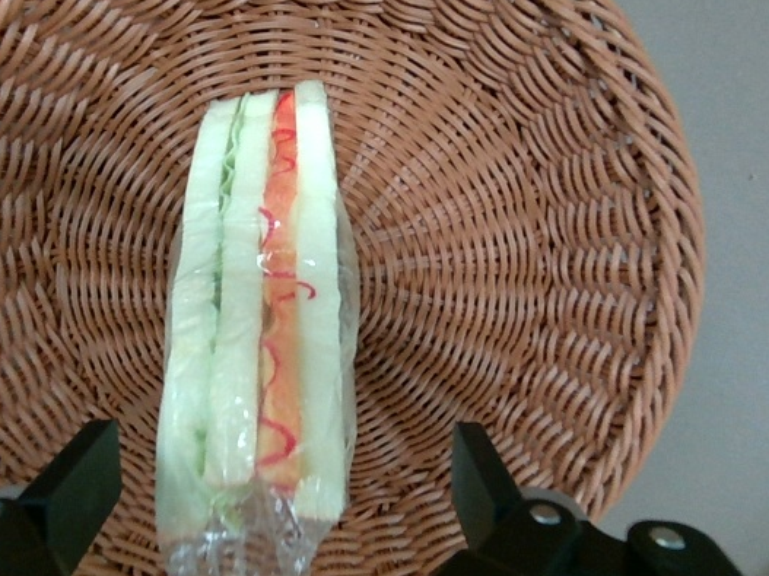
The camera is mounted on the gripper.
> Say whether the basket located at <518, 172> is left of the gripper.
No
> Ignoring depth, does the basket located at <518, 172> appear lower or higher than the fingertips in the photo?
Higher
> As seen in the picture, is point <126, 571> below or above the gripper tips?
Below
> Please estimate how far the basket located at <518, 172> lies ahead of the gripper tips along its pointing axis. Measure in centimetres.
Roughly 8.3 centimetres
